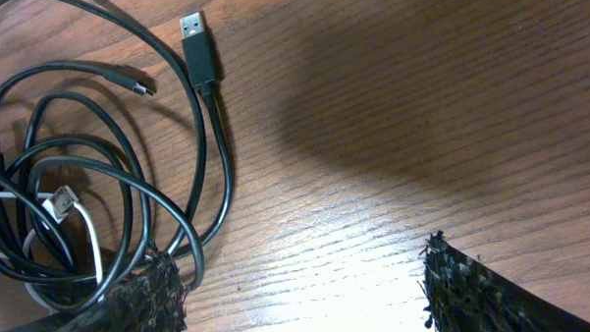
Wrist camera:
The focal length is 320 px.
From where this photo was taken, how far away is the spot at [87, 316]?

around 6.3 centimeters

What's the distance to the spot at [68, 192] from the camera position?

around 18.3 centimeters

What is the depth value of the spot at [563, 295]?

around 13.6 centimeters

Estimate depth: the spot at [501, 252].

around 14.1 centimeters

